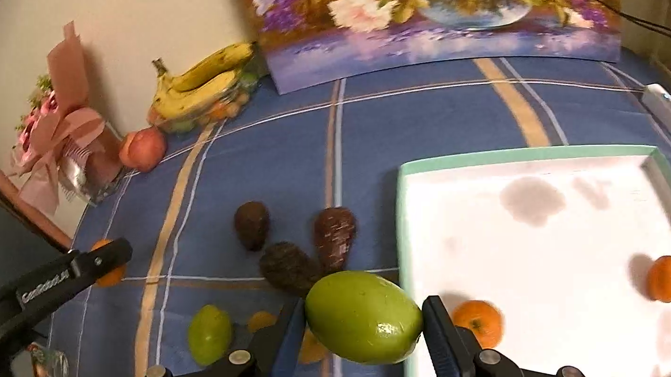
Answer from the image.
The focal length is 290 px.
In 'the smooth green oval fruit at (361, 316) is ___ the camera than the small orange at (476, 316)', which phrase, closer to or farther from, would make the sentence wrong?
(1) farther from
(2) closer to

(1) farther from

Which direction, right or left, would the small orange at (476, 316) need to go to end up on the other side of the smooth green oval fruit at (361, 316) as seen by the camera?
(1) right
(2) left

(2) left

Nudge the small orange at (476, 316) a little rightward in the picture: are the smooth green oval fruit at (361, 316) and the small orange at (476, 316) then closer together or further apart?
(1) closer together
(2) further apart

(2) further apart

